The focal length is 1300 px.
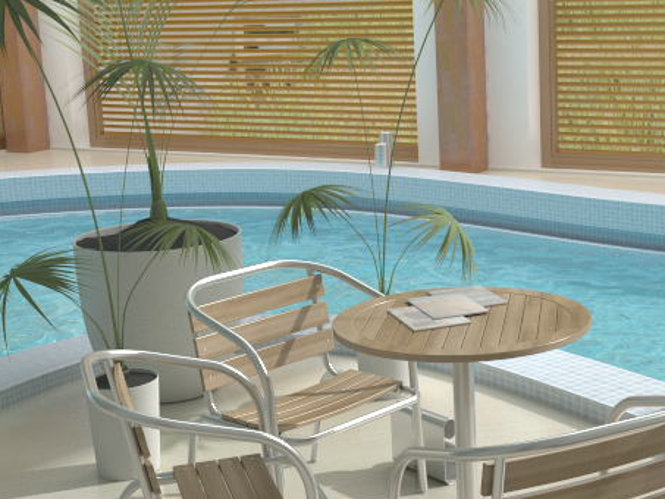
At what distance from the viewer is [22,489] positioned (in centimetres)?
446

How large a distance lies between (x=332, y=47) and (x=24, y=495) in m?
1.96

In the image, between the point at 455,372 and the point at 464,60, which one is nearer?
the point at 455,372

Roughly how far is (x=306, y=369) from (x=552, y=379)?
3.72 ft

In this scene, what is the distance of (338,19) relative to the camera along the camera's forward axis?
11872 mm

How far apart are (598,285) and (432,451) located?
5.26 metres

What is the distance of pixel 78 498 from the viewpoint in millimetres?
4346

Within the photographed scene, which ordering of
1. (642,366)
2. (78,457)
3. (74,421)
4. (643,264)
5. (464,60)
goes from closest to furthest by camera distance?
(78,457), (74,421), (642,366), (643,264), (464,60)

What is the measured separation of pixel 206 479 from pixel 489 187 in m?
6.36

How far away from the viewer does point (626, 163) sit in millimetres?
10335

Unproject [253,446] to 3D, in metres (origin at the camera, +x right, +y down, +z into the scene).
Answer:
(-0.28, 0.70, 4.71)

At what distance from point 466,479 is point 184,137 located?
9.69 meters

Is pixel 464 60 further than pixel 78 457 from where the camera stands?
Yes

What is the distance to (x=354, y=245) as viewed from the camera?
9.31 m

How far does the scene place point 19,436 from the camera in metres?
4.97

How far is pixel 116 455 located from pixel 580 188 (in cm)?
549

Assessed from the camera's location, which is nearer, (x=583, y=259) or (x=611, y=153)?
(x=583, y=259)

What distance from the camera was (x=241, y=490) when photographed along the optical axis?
338 cm

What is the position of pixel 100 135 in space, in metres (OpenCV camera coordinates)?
(-2.33, -1.15, 13.45)

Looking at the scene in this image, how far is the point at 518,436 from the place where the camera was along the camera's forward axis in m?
4.63

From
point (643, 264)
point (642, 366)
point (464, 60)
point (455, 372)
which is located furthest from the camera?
point (464, 60)

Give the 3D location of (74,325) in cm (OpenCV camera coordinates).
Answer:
(-146, 43, 756)

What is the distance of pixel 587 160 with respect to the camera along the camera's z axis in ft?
34.5
